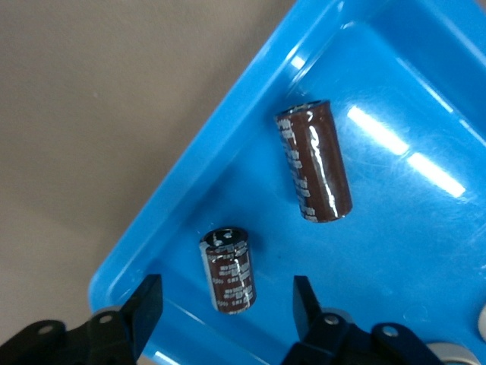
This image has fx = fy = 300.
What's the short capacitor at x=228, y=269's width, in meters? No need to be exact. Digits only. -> 0.03
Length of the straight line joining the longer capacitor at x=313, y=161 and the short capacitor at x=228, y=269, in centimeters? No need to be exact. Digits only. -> 8
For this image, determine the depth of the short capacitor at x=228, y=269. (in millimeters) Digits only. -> 167
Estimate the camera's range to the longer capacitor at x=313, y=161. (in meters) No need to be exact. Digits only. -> 0.14
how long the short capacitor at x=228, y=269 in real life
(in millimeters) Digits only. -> 51
